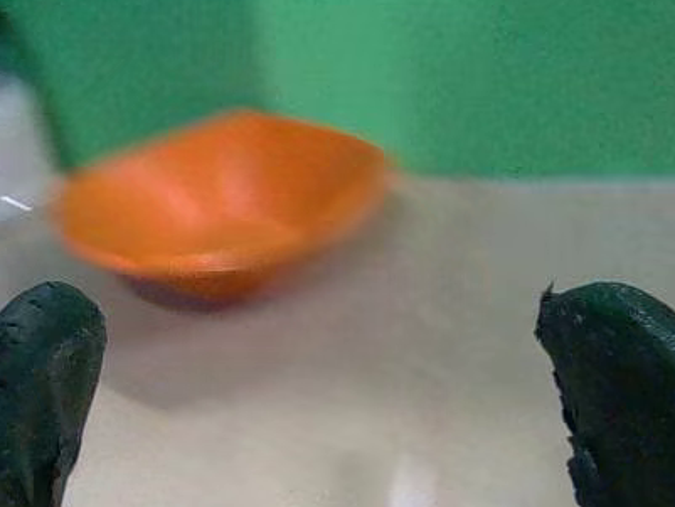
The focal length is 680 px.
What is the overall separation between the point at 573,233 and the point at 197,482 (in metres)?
0.257

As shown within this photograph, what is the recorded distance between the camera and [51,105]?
51.1 cm

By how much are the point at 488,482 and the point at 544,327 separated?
0.180m

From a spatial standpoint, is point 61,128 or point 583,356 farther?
point 61,128

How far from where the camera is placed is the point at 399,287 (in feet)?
1.239

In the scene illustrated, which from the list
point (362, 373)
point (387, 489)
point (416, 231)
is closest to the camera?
point (387, 489)

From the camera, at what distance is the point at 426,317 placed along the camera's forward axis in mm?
352

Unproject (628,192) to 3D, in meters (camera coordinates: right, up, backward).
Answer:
(0.180, 0.038, -0.439)

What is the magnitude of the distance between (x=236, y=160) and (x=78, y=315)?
0.378 m

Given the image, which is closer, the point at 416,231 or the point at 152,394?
the point at 152,394

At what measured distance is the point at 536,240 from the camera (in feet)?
1.325

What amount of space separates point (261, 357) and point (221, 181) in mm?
162

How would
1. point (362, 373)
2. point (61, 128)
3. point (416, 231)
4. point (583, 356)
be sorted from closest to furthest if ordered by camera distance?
1. point (583, 356)
2. point (362, 373)
3. point (416, 231)
4. point (61, 128)

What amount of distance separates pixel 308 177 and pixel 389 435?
19.1cm

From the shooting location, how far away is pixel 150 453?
286 mm

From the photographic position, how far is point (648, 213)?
41.7 cm

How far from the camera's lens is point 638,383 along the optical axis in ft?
0.261

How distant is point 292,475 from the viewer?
27.2 centimetres

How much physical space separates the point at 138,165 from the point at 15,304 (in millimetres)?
374

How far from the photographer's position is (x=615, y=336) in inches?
3.33

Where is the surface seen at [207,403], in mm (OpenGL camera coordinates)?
(-60, -69, -310)

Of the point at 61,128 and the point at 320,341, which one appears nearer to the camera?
the point at 320,341

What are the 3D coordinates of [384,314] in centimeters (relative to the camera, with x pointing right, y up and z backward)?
(2.4, -3.1, -35.8)
